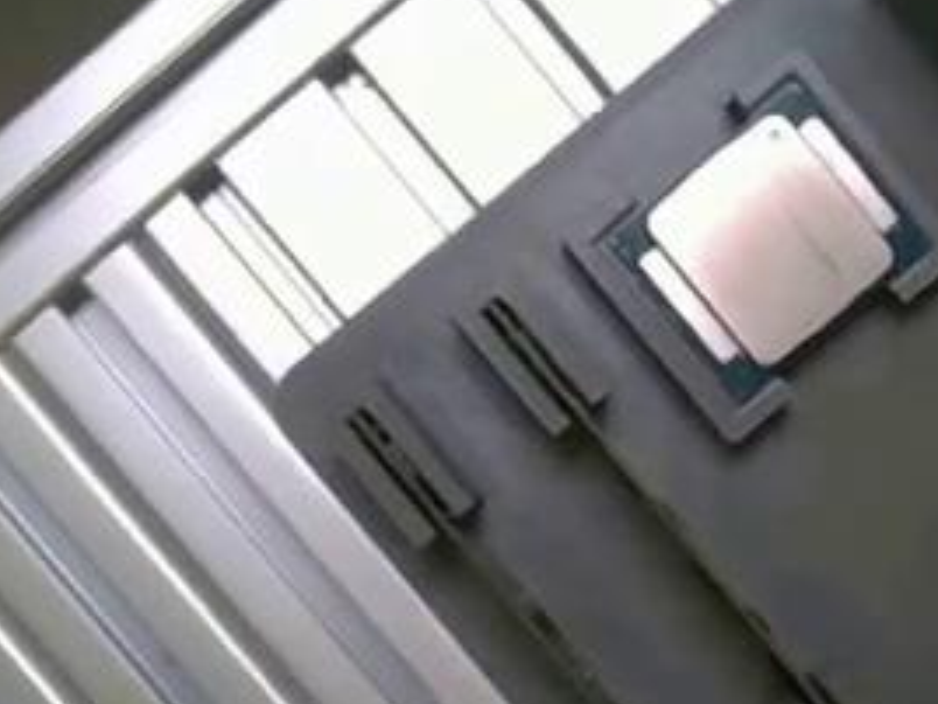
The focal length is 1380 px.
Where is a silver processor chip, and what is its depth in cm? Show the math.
Position in the image: (775, 232)
Edges: (702, 297), (859, 169)
Size in pixels = sqrt((859 - 702)^2 + (297 - 169)^2) = 203 px
Real size ≈ 4.4 cm
Depth = focal length * real size / size in pixels = 1380 * 4.4 / 203 = 29.9 cm
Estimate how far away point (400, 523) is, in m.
0.287
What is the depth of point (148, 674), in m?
0.324
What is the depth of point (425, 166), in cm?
31.7
